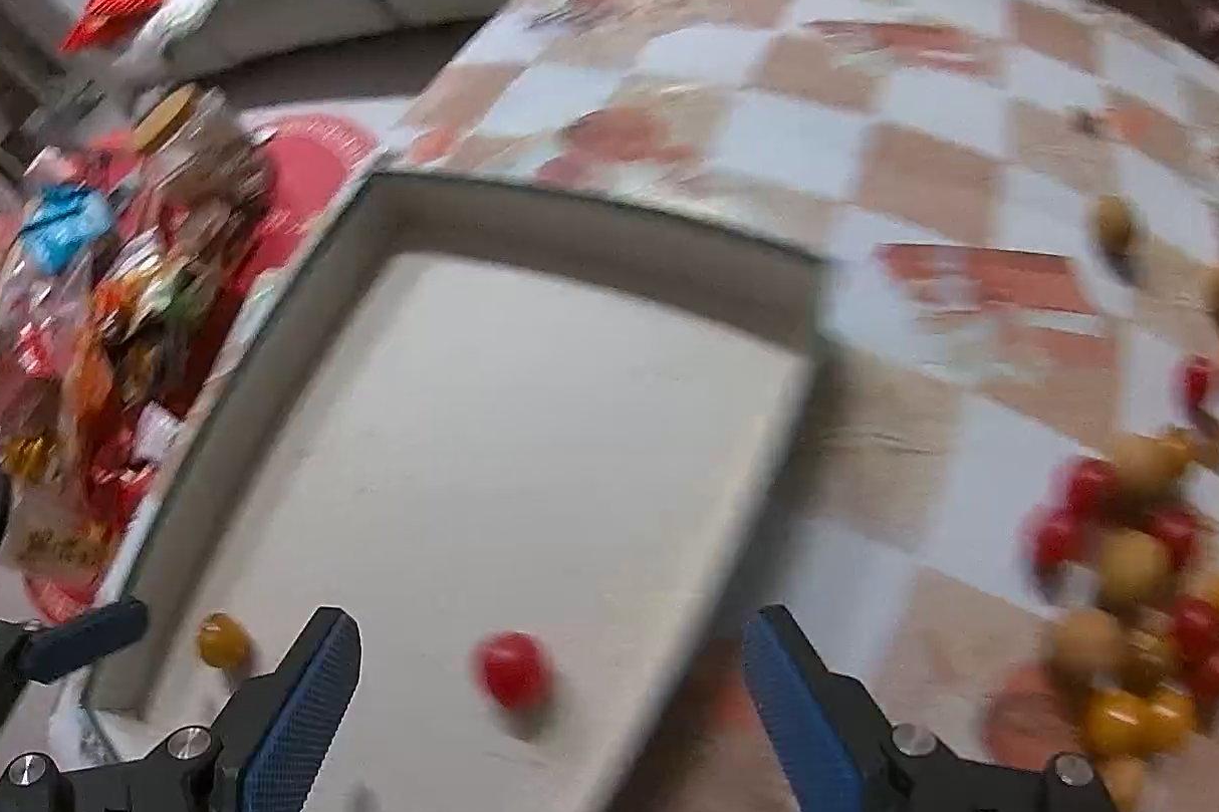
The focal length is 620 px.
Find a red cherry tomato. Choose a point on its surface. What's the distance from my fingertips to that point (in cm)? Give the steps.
Where the fingertips would meet: pixel (554, 628), depth: about 12.9 cm
Red cherry tomato: pixel (511, 661), depth: about 17.2 cm
Ahead = object depth - fingertip depth = 17.2 - 12.9 = 4.3 cm
Right of the fingertips: about -1.2 cm
Down from the fingertips: about 2.3 cm
Straight-line distance = sqrt(ahead^2 + right^2 + down^2) = sqrt(4.3^2 + (-1.2)^2 + 2.3^2) = 5.0 cm
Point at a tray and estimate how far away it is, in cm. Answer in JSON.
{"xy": [500, 409], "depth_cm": 22.6}
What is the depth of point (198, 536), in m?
0.25
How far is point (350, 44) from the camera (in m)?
1.45
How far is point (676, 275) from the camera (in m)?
0.22
